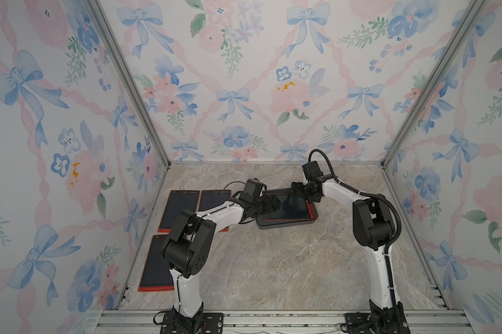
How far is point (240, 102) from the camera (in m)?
1.005
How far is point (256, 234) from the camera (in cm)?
96.7
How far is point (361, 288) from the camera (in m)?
0.835
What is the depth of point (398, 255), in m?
0.914
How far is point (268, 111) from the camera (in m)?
1.036
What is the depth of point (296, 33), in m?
0.806
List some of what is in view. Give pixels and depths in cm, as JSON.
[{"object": "aluminium base rail frame", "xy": [240, 327], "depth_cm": 76.7}, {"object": "dark grey storage box", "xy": [260, 221], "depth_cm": 99.0}]
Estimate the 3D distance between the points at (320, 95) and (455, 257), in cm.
79.5
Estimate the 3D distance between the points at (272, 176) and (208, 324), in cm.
69.7
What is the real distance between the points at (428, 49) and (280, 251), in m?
0.931
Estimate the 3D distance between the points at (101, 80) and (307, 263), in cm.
98.1
